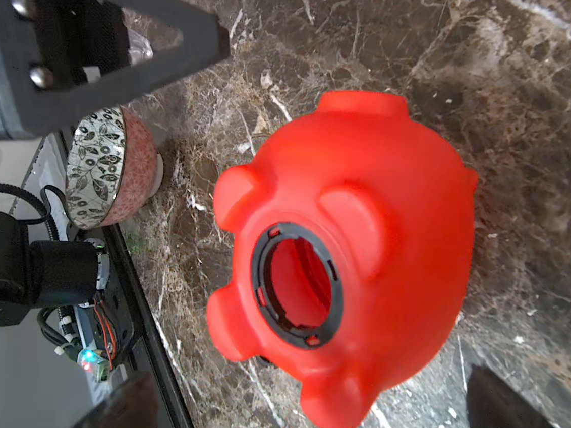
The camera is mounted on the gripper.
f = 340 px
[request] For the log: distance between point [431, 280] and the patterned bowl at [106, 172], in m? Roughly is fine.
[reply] 0.37
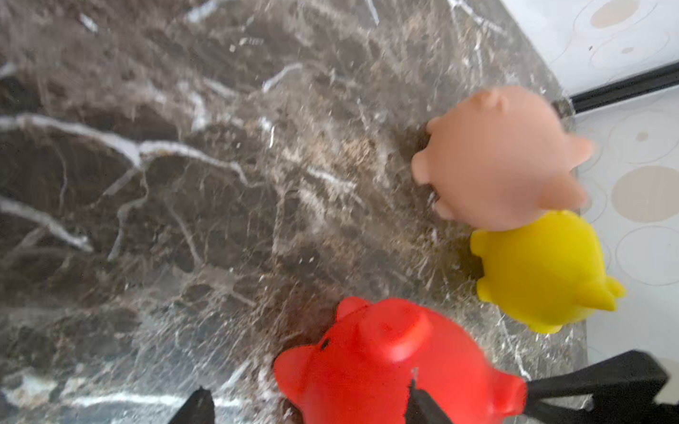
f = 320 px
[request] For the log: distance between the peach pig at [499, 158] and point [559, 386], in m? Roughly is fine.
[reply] 0.15
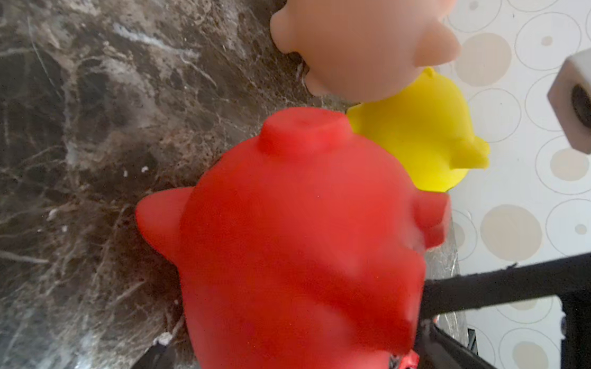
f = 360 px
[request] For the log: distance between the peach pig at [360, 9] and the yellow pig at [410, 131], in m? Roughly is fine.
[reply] 0.12
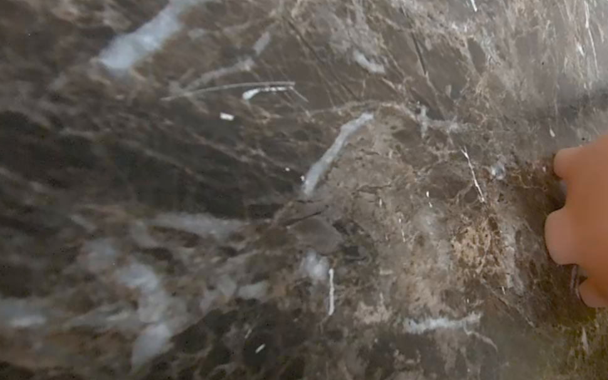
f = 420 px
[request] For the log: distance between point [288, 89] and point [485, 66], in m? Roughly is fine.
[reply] 0.13
